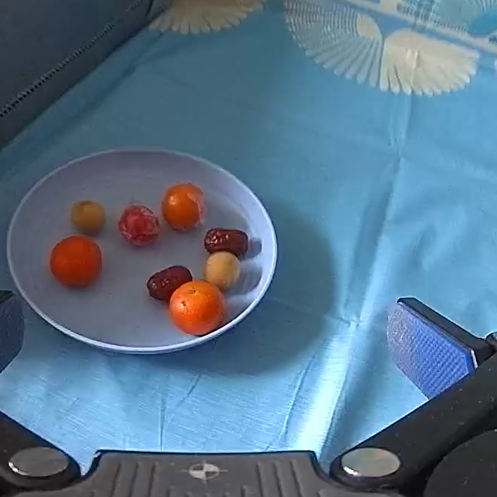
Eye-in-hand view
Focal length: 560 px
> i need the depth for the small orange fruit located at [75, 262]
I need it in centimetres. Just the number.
38.8
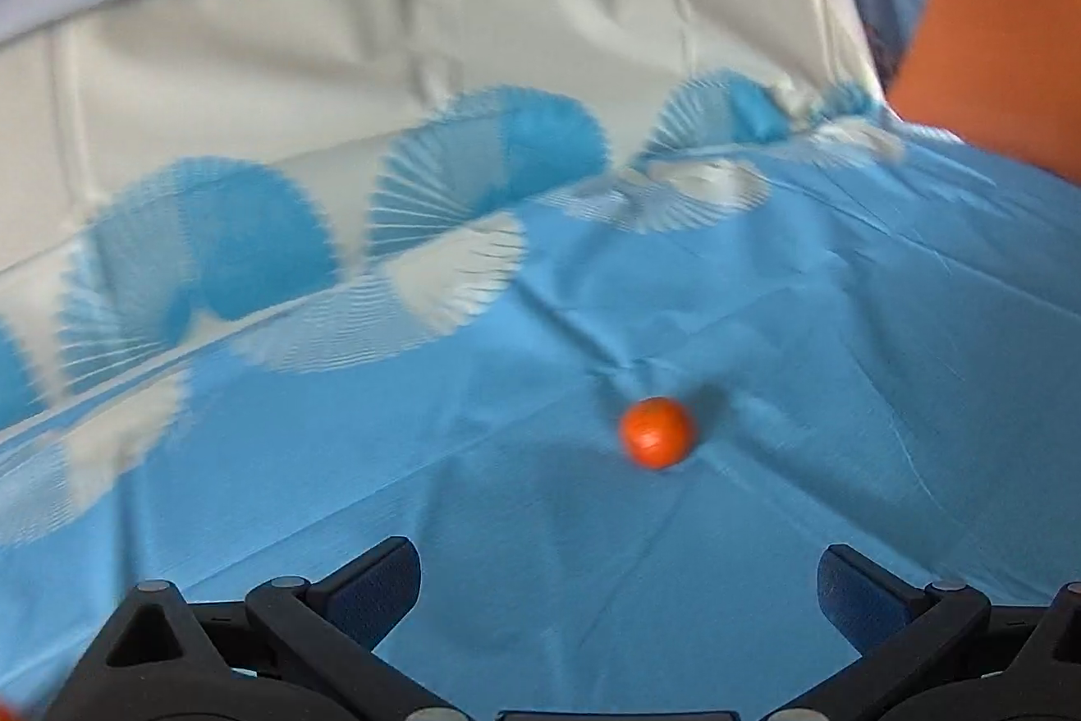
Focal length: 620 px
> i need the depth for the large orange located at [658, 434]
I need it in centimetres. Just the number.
29.6
